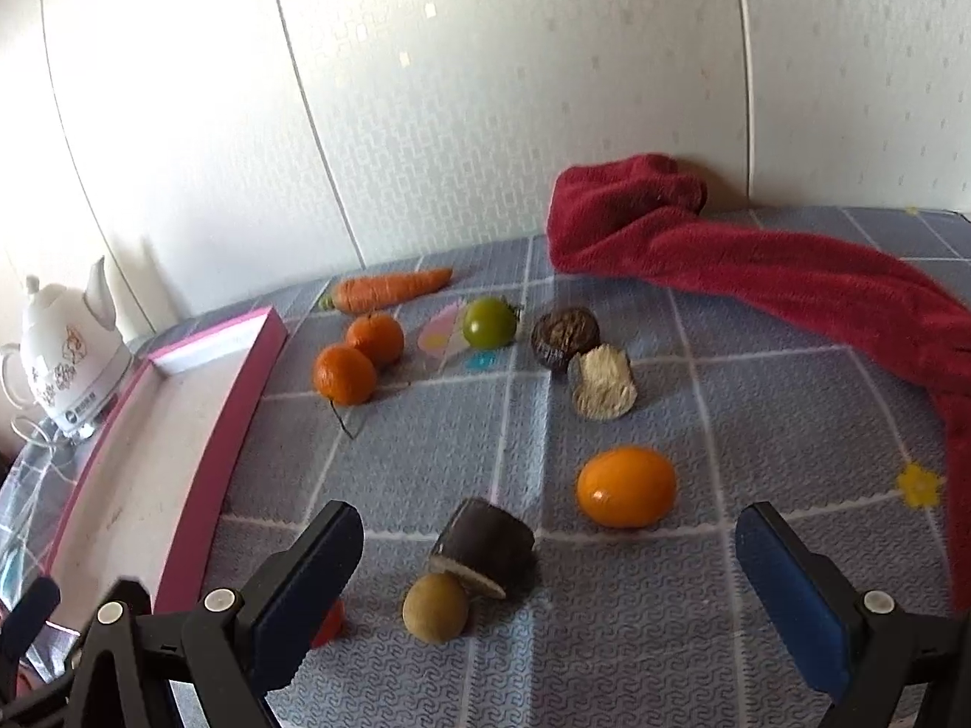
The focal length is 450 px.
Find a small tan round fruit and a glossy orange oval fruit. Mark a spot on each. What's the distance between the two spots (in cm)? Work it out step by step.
Small tan round fruit: pixel (435, 606), depth ≈ 14.7 cm
Glossy orange oval fruit: pixel (626, 487), depth ≈ 16.7 cm
Gap across the image ≈ 8.3 cm
Depth gap = 16.7 − 14.7 = 2.0 cm
Straight-line distance = √(gap across the image² + depth gap²) = √(8.3² + 2.0²) = 8.5 cm
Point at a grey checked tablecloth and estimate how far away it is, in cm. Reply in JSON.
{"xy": [631, 666], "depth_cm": 13.8}
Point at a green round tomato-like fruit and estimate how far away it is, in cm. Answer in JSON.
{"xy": [489, 321], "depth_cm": 27.4}
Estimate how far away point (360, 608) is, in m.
0.168
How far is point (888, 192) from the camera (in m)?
0.367
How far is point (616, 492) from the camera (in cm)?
16.7
